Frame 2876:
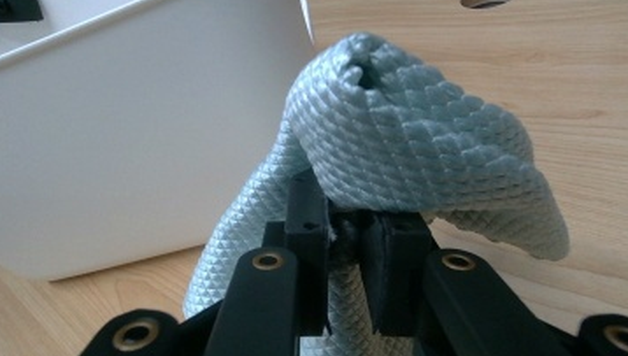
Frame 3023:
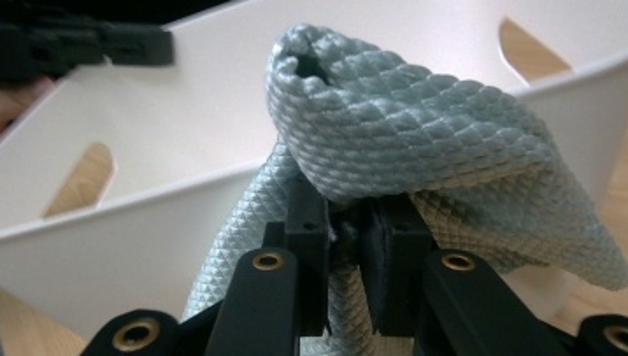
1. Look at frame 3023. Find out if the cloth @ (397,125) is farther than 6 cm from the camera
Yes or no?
Yes
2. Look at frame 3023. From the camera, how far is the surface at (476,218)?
9.7 cm.
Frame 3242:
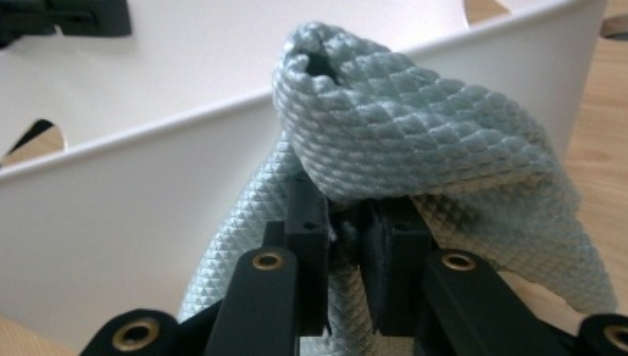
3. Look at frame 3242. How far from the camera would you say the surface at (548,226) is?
Depth: 9.5 cm.
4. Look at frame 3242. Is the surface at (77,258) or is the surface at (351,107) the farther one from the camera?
The surface at (77,258) is deeper.
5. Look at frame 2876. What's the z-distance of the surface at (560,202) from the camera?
Somewhere near 19.7 cm.
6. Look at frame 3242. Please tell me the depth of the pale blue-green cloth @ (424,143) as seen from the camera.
About 8.0 cm.
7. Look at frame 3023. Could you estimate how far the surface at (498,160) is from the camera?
The camera is 8.3 cm from the surface at (498,160).
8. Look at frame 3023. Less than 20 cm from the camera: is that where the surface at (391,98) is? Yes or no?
Yes
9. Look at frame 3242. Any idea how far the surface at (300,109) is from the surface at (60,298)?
Somewhere around 15.3 cm.
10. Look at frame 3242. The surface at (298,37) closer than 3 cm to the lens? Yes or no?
No
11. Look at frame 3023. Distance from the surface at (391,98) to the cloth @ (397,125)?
0.8 cm
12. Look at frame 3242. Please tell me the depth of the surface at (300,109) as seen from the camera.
It's about 8.1 cm away.
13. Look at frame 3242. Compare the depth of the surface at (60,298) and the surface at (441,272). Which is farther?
The surface at (60,298) is more distant.
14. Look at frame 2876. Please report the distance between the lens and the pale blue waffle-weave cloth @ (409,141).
It's 8.0 cm away.
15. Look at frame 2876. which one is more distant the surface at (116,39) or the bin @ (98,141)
It would be the bin @ (98,141).
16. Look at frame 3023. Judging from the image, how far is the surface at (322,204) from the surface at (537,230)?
Around 5.5 cm.
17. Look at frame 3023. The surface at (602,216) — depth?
Depth: 22.8 cm.
